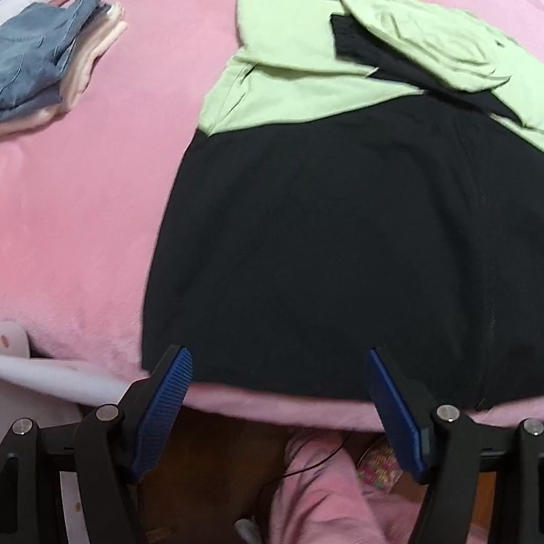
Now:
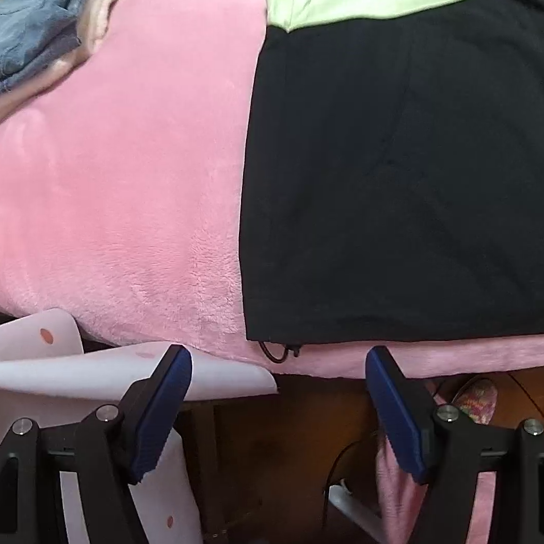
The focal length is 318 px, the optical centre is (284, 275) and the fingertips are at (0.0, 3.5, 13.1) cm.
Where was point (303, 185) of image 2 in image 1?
[191, 268]
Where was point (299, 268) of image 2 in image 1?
[181, 327]
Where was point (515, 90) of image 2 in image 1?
[396, 193]
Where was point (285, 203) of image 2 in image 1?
[177, 279]
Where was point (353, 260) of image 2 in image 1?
[220, 327]
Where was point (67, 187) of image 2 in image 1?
[32, 228]
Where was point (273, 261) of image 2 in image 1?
[163, 318]
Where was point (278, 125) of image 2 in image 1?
[183, 219]
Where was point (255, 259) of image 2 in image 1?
[151, 315]
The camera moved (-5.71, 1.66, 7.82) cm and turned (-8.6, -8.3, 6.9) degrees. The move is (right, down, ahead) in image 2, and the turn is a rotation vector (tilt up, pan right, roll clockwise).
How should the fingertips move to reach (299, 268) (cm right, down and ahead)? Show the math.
Same point in image 1: (181, 327)
Lens distortion: too large to triangulate
Depth by eye ≈ 19.8 cm
Right of the camera = (x − centre x) × depth ÷ focal length = (299 − 284) × 19.8 ÷ 318 = 0.9 cm
Down from the camera = (y − centre y) × depth ÷ focal length = (268 − 275) × 19.8 ÷ 318 = -0.4 cm
Offset = (right, down, depth) − fingertips = (0.9, -0.4, 19.8) − (0.0, 3.5, 13.1) = (0.9, -3.9, 6.7) cm
Between the fingers? no
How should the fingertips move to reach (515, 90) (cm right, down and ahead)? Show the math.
Same point in image 1: (396, 193)
Lens distortion: too large to triangulate
Depth by eye ≈ 17.5 cm
Right of the camera ≈ 18.9 cm
Down from the camera ≈ -15.2 cm
Offset = (right, down, depth) − fingertips = (18.9, -15.2, 17.5) − (0.0, 3.5, 13.1) = (18.9, -18.7, 4.4) cm
Between the fingers? no
